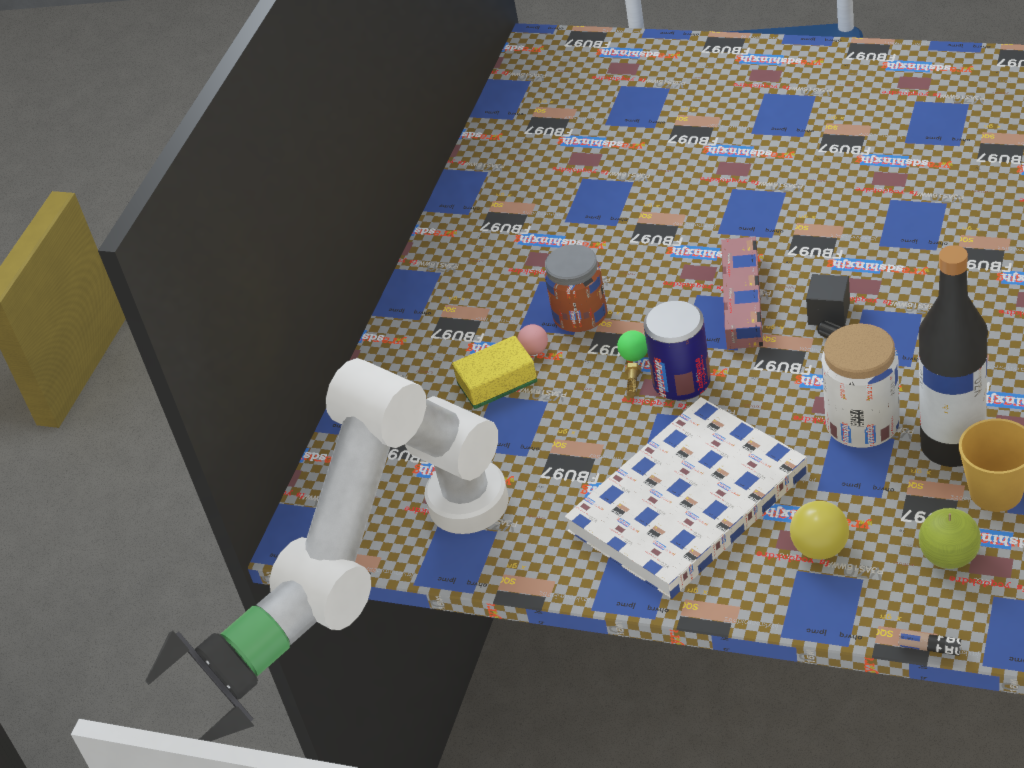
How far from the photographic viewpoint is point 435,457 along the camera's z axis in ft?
7.364

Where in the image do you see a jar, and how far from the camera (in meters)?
(575, 288), 2.479 meters

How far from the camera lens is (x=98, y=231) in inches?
165.19

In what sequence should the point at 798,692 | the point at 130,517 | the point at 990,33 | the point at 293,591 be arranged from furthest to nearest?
the point at 990,33
the point at 130,517
the point at 798,692
the point at 293,591

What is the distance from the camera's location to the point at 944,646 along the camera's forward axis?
81.73 inches

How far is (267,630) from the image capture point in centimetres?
204.4

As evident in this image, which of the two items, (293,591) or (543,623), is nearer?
(293,591)

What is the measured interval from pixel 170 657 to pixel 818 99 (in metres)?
1.323

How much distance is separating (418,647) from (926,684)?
2.636 feet

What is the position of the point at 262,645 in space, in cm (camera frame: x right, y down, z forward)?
(-26.4, 27.7, 204.0)

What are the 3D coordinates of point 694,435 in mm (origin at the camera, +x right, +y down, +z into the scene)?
(221, 62, 2337)

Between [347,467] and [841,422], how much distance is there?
60.7 cm

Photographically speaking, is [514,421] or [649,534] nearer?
[649,534]

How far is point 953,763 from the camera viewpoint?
292.3cm

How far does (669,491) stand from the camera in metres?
2.280

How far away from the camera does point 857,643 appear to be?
2.116 meters

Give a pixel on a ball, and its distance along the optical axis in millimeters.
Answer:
(632,346), 2455 millimeters

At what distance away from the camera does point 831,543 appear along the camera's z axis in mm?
2165

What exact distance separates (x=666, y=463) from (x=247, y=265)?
550 millimetres
